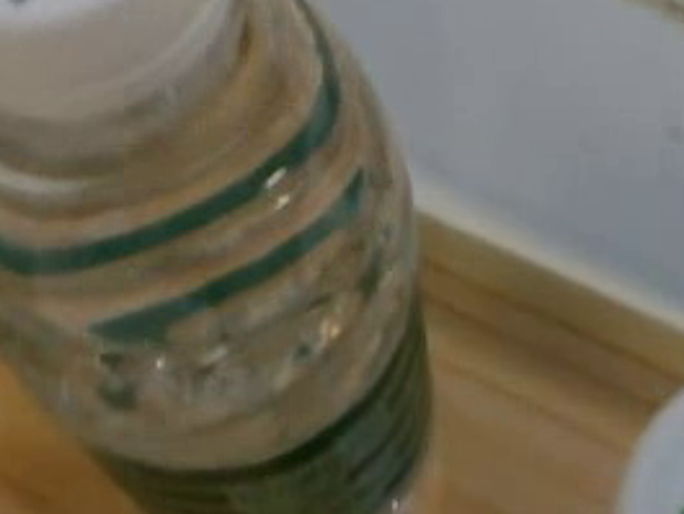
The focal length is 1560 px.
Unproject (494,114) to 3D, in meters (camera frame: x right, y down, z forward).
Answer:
(0.033, -0.030, 0.337)

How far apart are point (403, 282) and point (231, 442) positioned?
3.3cm

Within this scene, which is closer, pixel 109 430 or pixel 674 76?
pixel 109 430

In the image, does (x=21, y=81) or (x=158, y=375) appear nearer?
(x=21, y=81)

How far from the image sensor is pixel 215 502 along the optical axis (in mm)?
241

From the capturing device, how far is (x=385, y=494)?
278 mm

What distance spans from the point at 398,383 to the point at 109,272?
2.85 inches

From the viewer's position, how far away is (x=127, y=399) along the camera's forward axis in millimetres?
200

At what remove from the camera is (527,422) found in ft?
1.02

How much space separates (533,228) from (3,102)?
192mm

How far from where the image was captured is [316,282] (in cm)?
19.1

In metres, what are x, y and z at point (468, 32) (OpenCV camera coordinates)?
(0.028, -0.049, 0.345)

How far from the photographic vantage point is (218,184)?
17.0 centimetres

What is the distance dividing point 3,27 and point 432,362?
0.19m

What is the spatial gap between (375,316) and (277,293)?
0.083ft

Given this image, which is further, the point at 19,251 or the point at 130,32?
the point at 19,251

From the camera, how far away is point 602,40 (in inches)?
13.43

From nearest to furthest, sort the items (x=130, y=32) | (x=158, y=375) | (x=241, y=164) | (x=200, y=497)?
(x=130, y=32)
(x=241, y=164)
(x=158, y=375)
(x=200, y=497)

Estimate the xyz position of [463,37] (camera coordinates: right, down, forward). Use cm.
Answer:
(2.6, -4.8, 34.5)

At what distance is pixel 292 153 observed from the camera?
17.6 cm

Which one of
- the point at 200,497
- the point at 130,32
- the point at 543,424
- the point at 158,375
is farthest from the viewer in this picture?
the point at 543,424

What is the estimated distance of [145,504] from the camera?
0.26 m
